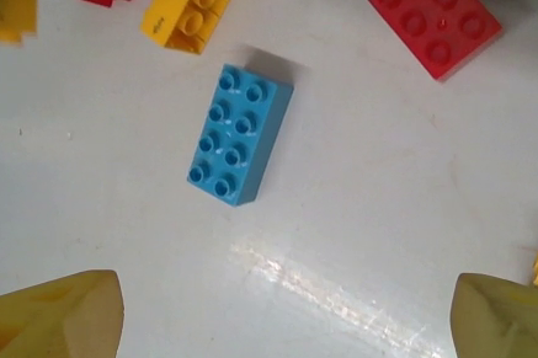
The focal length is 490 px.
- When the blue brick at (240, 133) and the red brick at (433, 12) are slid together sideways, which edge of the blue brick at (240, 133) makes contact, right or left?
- right
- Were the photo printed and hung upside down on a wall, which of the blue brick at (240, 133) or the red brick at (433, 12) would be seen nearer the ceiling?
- the blue brick
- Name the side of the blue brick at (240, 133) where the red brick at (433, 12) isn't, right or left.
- left
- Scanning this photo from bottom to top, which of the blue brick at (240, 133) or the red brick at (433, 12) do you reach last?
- the red brick
